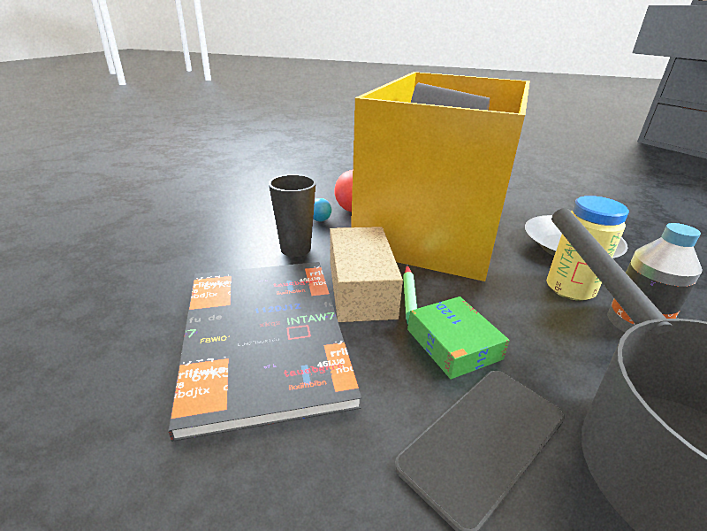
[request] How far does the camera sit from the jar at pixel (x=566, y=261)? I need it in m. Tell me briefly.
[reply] 0.515 meters, roughly.
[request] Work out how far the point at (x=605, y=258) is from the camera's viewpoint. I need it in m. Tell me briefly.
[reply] Maybe 0.409 meters.
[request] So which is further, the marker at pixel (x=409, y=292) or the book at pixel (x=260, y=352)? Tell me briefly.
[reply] The marker is further away.
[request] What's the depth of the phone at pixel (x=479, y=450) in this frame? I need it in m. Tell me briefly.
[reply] Around 0.338 meters.
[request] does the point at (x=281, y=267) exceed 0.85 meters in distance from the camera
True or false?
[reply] false
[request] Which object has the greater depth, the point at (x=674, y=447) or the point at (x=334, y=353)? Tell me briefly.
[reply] That's the point at (x=334, y=353).
